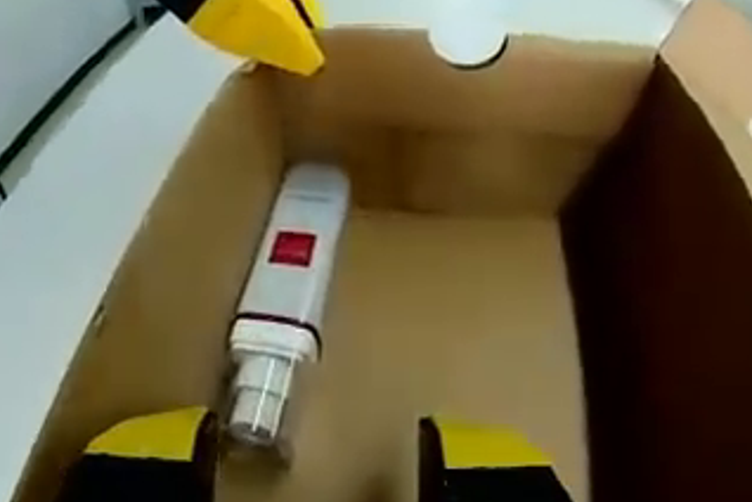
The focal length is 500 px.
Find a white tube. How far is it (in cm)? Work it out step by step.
Position in the image: (277, 294)
Edge pixels: (243, 291), (322, 316)
Span in pixels = √((322 − 243)² + (316 − 291)²) = 83 px
True span ≈ 2.8 cm
Depth = focal length × true span ÷ span in pixels = 500 × 2.8 ÷ 83 = 16.9 cm
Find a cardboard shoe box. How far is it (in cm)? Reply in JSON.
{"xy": [724, 259], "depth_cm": 10.2}
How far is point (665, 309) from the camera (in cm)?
12.8
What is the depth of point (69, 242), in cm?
23.2
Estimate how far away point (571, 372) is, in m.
0.16
